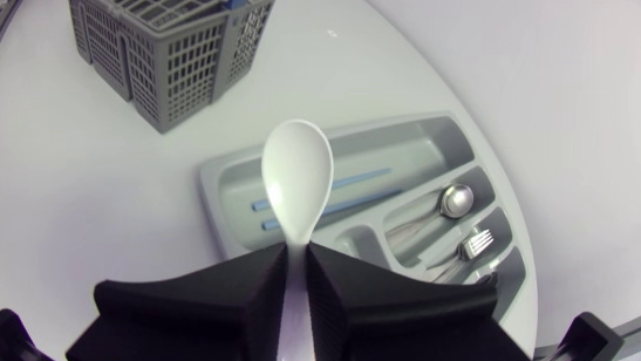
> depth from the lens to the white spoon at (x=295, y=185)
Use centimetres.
It's about 10.7 cm away.
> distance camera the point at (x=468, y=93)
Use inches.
Approximately 21.3 in.
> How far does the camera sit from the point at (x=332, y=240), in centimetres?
Estimated at 20.5 cm.
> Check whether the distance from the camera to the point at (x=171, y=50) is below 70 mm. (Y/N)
N
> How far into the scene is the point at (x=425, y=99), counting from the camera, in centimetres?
I'd say 46.5 cm.
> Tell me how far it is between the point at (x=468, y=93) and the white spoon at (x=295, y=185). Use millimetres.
About 603 mm.
